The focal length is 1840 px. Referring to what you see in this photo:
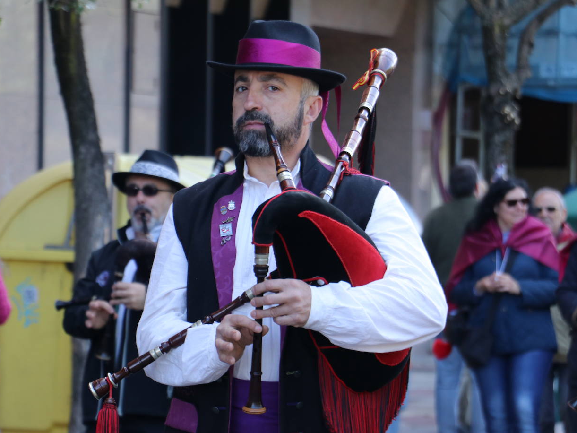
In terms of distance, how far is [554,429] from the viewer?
11761 millimetres

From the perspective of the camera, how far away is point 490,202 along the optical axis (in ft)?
39.5

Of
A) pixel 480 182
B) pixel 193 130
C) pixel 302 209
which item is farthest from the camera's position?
pixel 193 130

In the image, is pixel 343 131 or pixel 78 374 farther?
pixel 343 131

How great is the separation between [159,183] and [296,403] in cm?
388

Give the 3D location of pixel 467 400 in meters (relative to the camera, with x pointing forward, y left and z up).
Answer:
(14.45, -1.41, -1.44)

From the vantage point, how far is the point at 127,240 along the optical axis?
895 centimetres

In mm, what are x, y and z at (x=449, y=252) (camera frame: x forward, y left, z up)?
(14288, -1251, -281)

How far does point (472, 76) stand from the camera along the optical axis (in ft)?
87.1

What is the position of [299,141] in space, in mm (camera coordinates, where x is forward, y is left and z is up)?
(5933, -37, 243)

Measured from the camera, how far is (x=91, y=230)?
36.4 feet

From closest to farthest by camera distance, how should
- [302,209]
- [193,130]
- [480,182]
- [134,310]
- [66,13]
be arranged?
[302,209], [134,310], [66,13], [480,182], [193,130]

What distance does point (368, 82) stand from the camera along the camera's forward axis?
622cm

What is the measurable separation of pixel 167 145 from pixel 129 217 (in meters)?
8.98

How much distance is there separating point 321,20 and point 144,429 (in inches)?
629

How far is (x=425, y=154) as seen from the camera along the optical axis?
26.7m

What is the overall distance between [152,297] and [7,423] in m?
6.04

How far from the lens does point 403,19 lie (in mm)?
26332

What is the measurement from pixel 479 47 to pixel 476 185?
12084mm

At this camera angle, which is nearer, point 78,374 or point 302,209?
point 302,209

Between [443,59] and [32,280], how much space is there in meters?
15.6

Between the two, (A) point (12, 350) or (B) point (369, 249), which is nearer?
(B) point (369, 249)

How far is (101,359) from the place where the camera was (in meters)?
8.60
